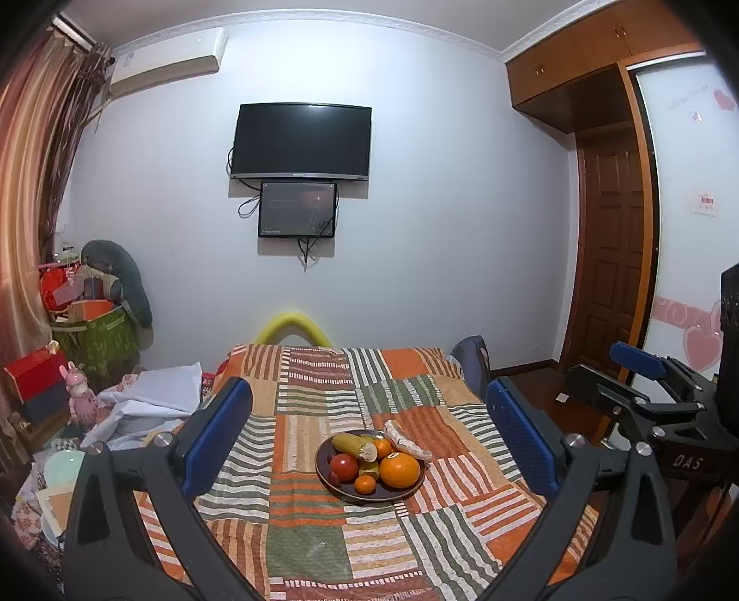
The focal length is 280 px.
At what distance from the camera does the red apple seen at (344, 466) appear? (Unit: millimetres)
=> 400 mm
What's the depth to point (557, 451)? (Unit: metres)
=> 0.059 m
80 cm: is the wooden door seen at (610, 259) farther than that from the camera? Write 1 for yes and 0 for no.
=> 1
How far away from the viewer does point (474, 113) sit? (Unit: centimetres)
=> 150.1 cm
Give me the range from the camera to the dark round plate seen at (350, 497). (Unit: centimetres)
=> 37.3 cm
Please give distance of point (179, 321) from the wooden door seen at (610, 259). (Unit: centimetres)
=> 286.6 cm
